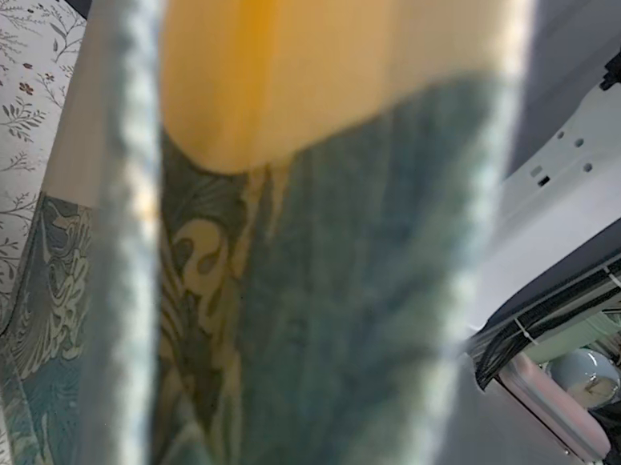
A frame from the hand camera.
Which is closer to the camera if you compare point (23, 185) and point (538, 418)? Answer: point (23, 185)
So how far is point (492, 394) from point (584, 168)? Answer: 0.543m
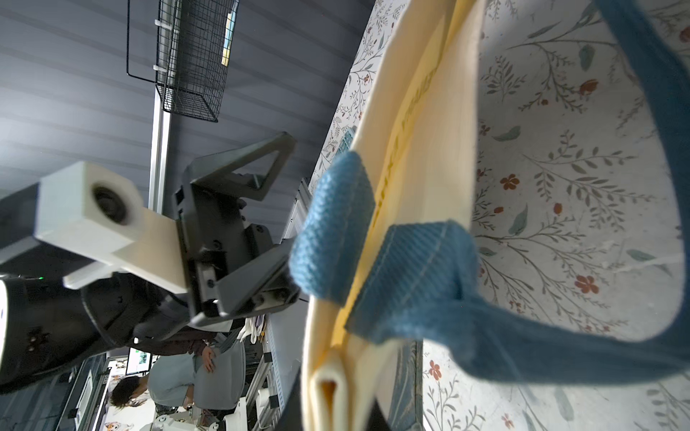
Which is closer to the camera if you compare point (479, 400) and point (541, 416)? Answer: point (541, 416)
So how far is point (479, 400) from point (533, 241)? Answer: 0.166m
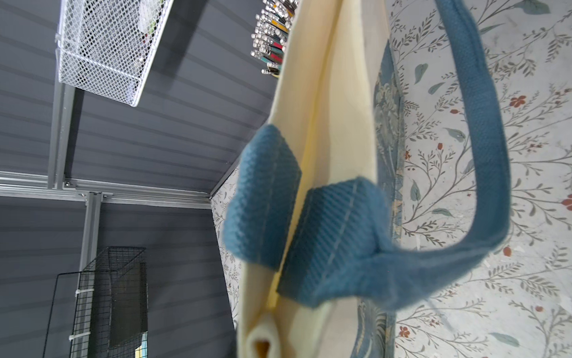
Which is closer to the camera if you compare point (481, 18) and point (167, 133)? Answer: point (481, 18)
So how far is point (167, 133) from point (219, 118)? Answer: 0.154m
